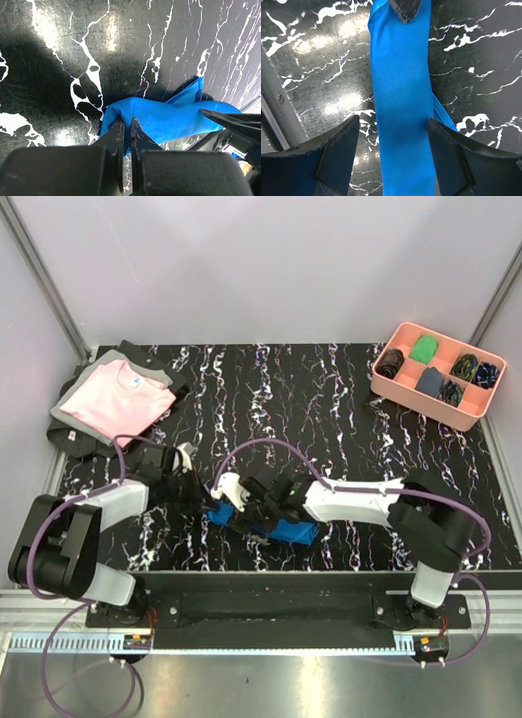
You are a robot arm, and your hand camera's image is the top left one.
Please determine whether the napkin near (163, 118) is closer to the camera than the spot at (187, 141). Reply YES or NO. YES
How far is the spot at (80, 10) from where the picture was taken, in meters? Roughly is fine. Approximately 0.09 meters
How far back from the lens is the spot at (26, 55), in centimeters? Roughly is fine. Approximately 8 centimeters
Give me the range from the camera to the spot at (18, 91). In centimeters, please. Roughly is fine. Approximately 9 centimeters
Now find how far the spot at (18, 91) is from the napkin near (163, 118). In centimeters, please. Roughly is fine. Approximately 13 centimeters
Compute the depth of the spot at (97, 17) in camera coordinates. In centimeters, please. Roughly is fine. Approximately 10 centimeters
